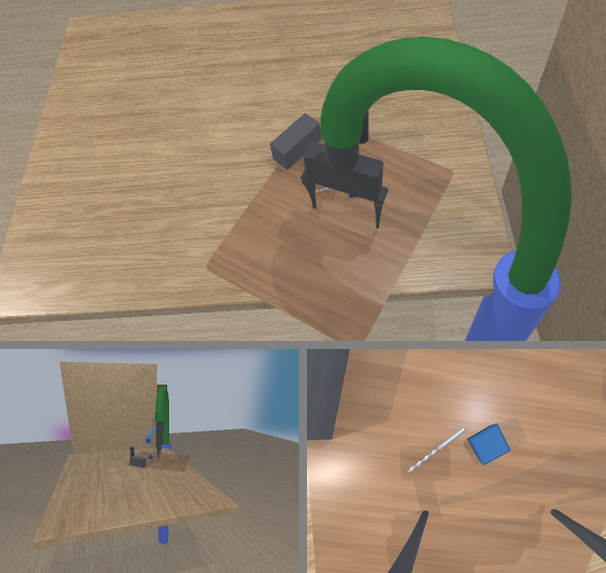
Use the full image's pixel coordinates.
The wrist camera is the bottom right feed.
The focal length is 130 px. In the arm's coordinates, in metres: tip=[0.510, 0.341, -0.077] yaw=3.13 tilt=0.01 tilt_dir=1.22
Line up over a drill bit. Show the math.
Drill bit: at (438, 448)
Where the gripper would land: (486, 505)
Gap right in the image ≈ -0.042 m
Gap up in the image ≈ 0.052 m
Image right, in the arm's axes = (cos(yaw), sin(yaw)) = (cos(3.13), sin(3.13)) = (-1.000, 0.012)
Image up, in the arm's axes = (-sin(yaw), cos(yaw)) = (-0.012, -1.000)
Move = gap right × image right + gap up × image up = -0.042 × (-1.000, 0.012) + 0.052 × (-0.012, -1.000) = (0.041, -0.053) m
Goal = tip + move = (0.510, 0.341) + (0.041, -0.053) = (0.551, 0.288) m
Length of the move = √(0.041² + (-0.053)²) = 0.067 m
Lined up before the move (within 0.02 m)? 0.067 ≥ 0.02, so no
